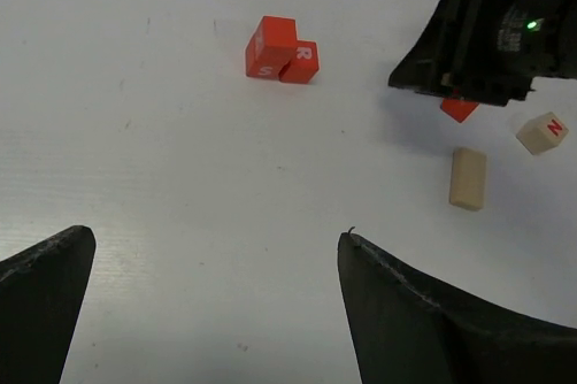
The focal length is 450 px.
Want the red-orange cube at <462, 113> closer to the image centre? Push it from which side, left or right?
right
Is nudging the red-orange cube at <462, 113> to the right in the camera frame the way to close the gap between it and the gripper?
no
